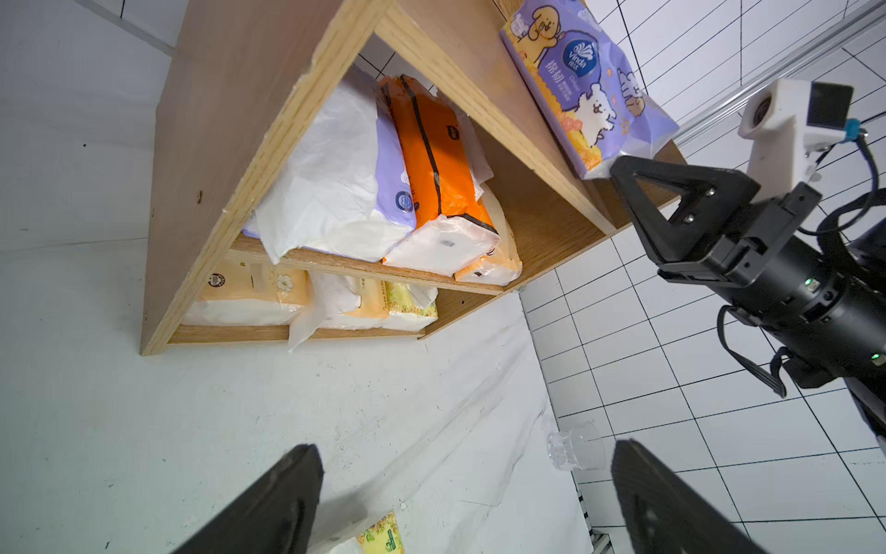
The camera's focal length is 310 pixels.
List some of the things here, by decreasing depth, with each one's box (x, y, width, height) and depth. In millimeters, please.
clear plastic cup: [548, 423, 59, 48], 658 mm
yellow tissue pack: [380, 282, 58, 50], 409 mm
yellow tissue pack: [320, 277, 69, 53], 368 mm
yellow tissue pack: [455, 183, 67, 103], 340 mm
wooden shelf: [169, 325, 256, 19], 265 mm
yellow tissue pack: [183, 259, 126, 66], 261 mm
purple tissue pack: [500, 0, 179, 179], 216 mm
wooden shelf: [227, 234, 277, 61], 182 mm

